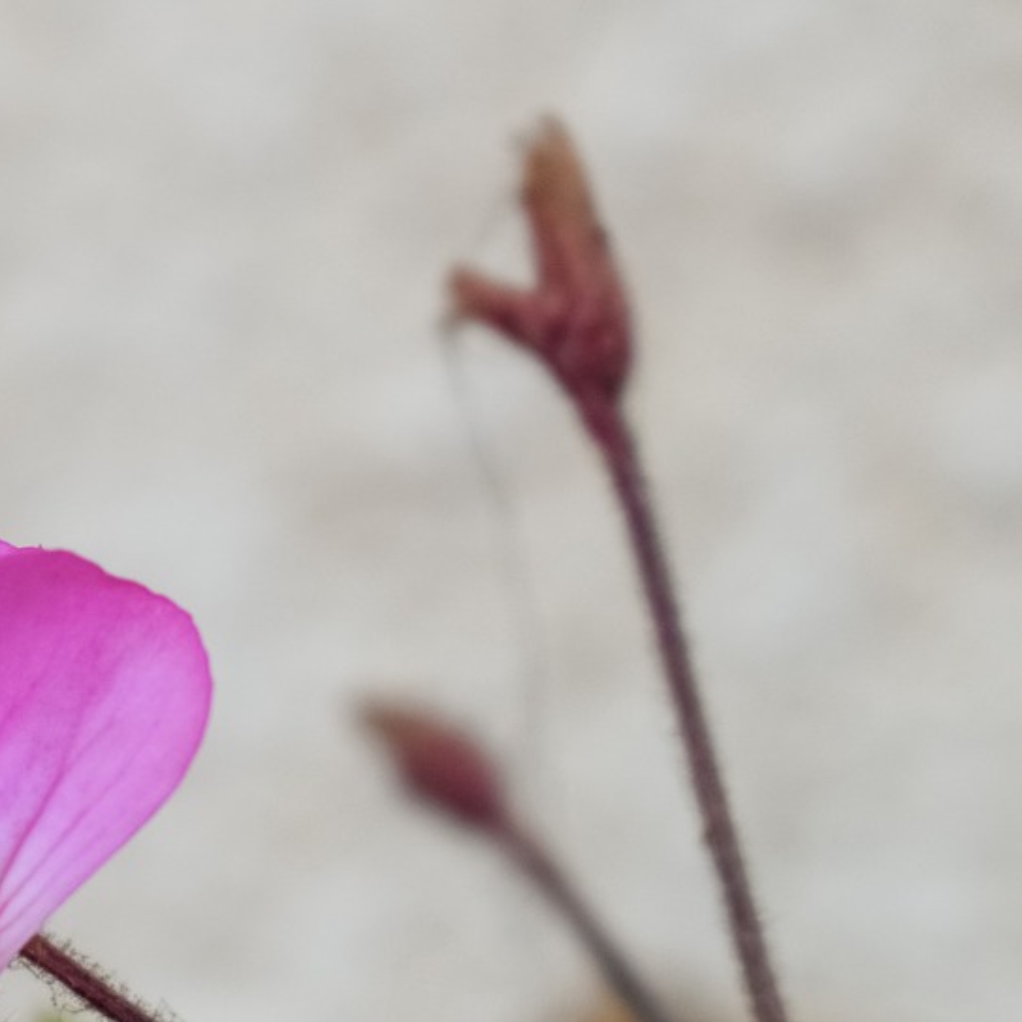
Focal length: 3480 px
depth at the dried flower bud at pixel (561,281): 0.128m
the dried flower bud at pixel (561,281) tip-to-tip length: 0.011m
